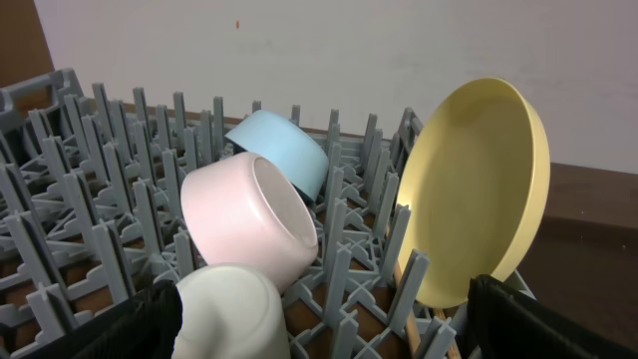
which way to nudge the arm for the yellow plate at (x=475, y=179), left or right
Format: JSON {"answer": "right"}
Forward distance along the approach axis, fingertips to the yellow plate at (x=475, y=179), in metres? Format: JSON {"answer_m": 0.171}
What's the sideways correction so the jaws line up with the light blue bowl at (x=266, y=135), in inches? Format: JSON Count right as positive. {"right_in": -2.0}
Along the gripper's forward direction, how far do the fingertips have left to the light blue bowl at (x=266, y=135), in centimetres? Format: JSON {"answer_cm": 22.4}
